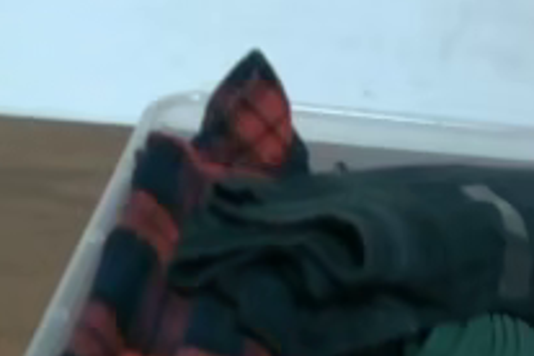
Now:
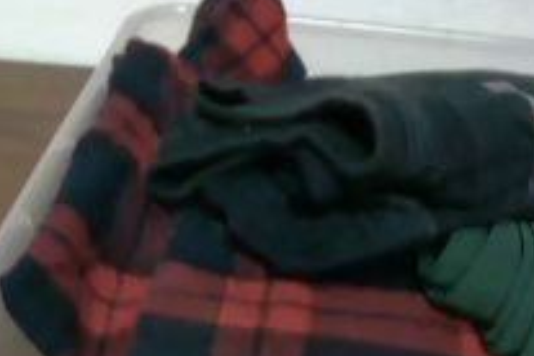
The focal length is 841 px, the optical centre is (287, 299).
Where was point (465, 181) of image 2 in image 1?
[443, 286]
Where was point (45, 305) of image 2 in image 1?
out of view
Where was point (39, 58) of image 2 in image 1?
[60, 115]
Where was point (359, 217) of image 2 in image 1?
[352, 313]
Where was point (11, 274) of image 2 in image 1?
out of view
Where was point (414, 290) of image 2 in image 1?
out of view
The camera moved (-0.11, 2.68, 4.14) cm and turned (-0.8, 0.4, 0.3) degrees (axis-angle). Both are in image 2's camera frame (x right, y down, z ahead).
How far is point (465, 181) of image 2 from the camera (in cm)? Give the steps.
Same point in image 1: (443, 286)
Lens distortion: small
With the camera's turn undone = (443, 286) rotated by (0.8, -0.4, -0.3) degrees = (437, 273)
Parallax in y = 273 − 181 = 92 px
Pixels from centre = 273 − 299 = -26 px
Depth = (focal length × move down − pixels from centre × move ahead) / parallax = (841 × 2.68 − (-26) × 4.14) / 92 = (2253.88 − (-107.64)) / 92 = 2361.52 / 92 = 25.7 cm
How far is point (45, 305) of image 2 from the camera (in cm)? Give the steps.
Same point in image 1: out of view, so can't triangulate
Depth ≈ 24.6 cm
